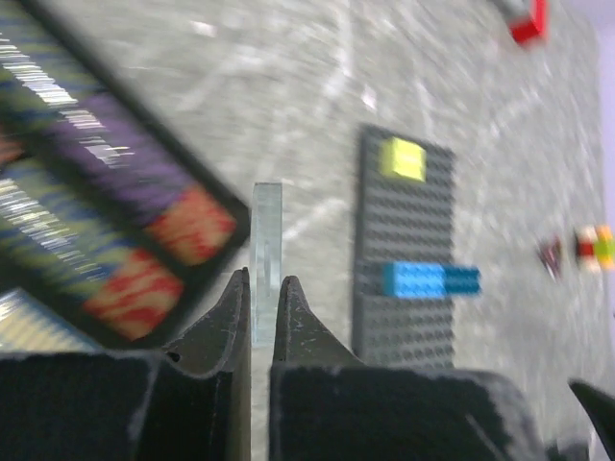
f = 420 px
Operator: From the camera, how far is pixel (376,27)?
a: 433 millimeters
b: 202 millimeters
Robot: a: 433 millimeters
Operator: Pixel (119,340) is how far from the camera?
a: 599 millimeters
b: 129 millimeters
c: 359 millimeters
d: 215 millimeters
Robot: d: 215 millimeters
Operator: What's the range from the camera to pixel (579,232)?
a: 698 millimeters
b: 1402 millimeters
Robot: a: 698 millimeters
